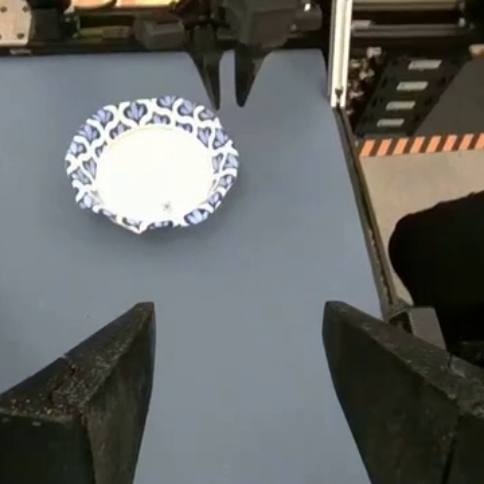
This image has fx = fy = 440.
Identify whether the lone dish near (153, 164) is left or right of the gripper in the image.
left
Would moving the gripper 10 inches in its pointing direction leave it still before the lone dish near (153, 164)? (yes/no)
Yes
